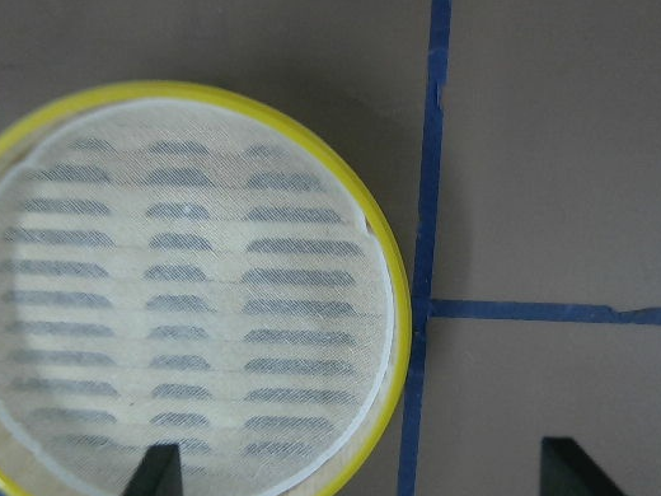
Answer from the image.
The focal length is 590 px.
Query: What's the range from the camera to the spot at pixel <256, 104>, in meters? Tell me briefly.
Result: Looks like 0.246m.
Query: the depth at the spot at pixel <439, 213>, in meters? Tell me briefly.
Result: Somewhere near 0.311m.
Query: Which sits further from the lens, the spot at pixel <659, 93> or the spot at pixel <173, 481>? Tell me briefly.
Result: Farther: the spot at pixel <659, 93>
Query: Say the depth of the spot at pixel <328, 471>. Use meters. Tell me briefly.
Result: 0.293m or so.
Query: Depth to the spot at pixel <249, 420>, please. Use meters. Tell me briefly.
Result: Approximately 0.301m.
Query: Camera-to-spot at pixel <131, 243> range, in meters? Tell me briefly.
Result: I'd say 0.284m.
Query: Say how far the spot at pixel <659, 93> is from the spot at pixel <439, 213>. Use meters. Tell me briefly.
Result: Straight line: 0.122m.
